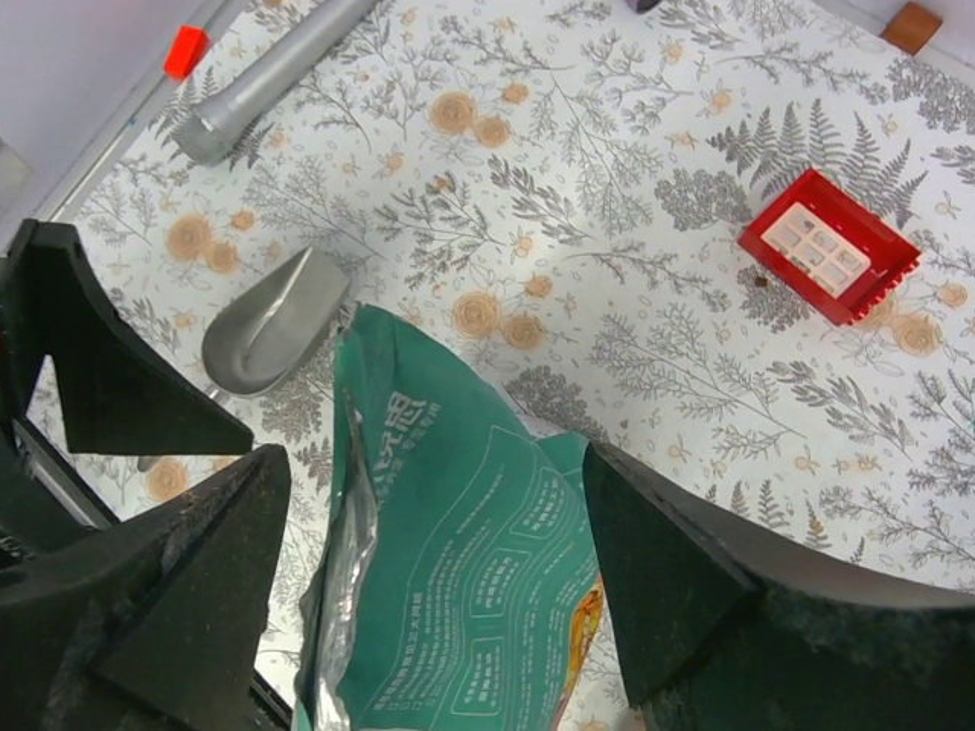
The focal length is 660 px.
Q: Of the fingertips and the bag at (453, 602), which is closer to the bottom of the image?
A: the bag at (453, 602)
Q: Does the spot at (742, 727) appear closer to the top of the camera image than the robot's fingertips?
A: no
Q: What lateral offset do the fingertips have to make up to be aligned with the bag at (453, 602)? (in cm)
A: 0.6 cm to the right
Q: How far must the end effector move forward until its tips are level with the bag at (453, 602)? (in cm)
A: 1.2 cm
